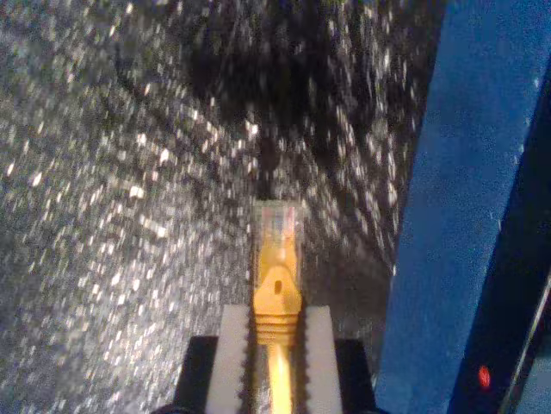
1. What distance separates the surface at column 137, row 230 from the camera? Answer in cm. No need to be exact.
The depth is 19 cm.
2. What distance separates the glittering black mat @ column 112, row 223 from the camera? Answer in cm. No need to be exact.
The depth is 19 cm.
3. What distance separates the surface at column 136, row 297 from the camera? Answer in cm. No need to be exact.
The depth is 21 cm.
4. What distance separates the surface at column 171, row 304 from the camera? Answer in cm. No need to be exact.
The depth is 21 cm.
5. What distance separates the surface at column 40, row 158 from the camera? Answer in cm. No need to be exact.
The depth is 17 cm.
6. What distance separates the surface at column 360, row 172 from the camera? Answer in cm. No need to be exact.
The depth is 20 cm.
